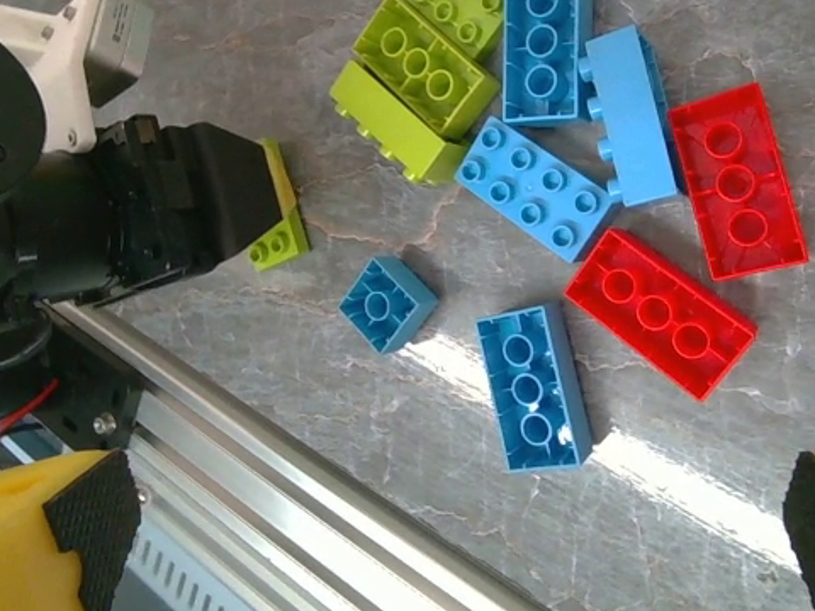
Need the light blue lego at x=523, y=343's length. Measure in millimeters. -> 64
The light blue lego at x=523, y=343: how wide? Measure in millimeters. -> 35
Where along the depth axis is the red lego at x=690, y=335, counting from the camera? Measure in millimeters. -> 241
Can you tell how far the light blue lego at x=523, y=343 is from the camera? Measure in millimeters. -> 277
